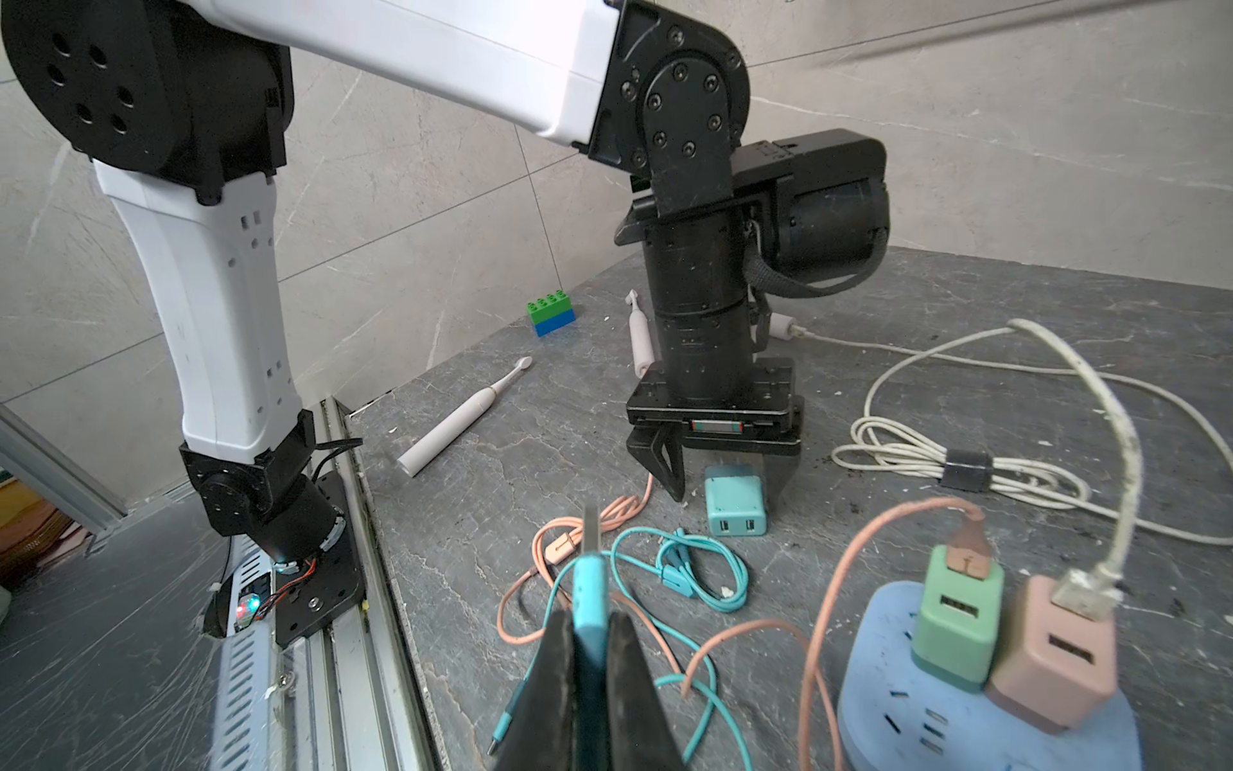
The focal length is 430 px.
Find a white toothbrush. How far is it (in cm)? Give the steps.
Position in the image: (459, 421)
Edges: (403, 470), (528, 356)
Apparent size = sqrt((528 - 403)^2 + (470 - 356)^2) = 169 px
Real size: about 20.3 cm
Distance = focal length * real size / apparent size = 430 * 20.3 / 169 = 51.7 cm
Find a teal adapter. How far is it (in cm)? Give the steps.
Position in the image: (736, 509)
Edges: (705, 503), (764, 497)
Apparent size = sqrt((764 - 705)^2 + (503 - 497)^2) = 59 px
Real size: about 4.2 cm
Distance = focal length * real size / apparent size = 430 * 4.2 / 59 = 30.6 cm
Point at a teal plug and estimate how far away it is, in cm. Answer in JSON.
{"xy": [591, 588], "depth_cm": 8.7}
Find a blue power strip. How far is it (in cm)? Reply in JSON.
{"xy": [887, 700], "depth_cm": 20.5}
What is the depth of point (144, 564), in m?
0.477
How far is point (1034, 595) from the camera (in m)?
0.180
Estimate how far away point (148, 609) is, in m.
0.422
